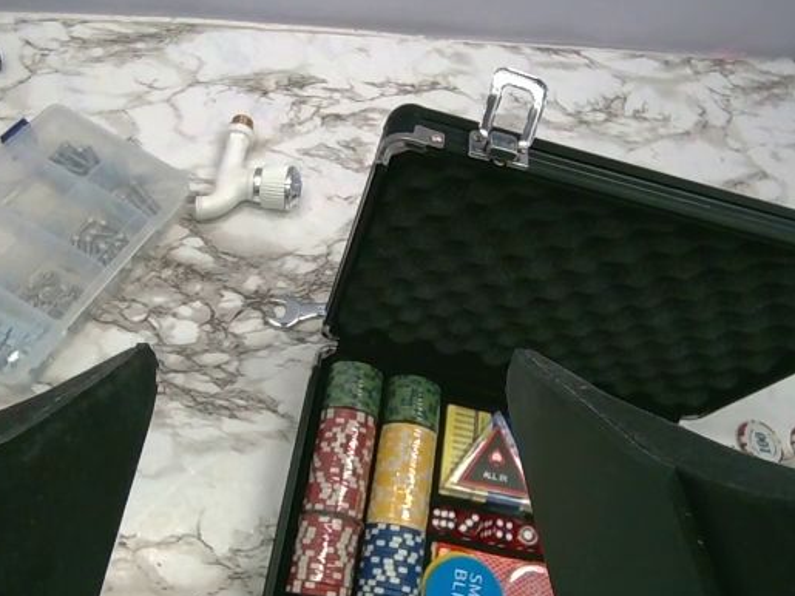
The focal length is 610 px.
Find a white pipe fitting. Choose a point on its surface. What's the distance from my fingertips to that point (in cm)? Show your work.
Where the fingertips would meet: pixel (330, 366), depth ≈ 14.9 cm
White pipe fitting: pixel (267, 186), depth ≈ 50.3 cm
Ahead = object depth - fingertip depth = 50.3 - 14.9 = 35.4 cm
Right of the fingertips ≈ -6.7 cm
Down from the fingertips ≈ -10.5 cm
Distance = sqrt(ahead^2 + right^2 + down^2) = sqrt(35.4^2 + (-6.7)^2 + (-10.5)^2) = 37.5 cm
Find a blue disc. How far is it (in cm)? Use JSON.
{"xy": [463, 595], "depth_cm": 37.3}
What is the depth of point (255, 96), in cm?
58.9
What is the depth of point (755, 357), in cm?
38.4
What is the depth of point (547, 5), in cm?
67.4
